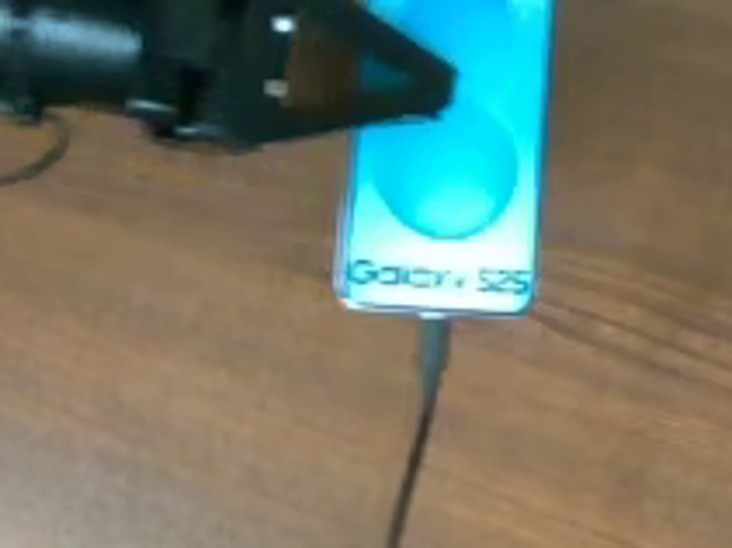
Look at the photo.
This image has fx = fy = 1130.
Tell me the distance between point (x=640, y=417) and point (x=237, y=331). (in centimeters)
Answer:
18.4 centimeters
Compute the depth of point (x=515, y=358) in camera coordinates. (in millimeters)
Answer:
463 millimeters
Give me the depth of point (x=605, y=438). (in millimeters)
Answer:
438 millimeters
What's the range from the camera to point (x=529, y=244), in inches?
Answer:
15.3 inches
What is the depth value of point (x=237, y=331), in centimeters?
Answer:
51.5 centimeters
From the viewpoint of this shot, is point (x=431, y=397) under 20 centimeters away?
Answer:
no
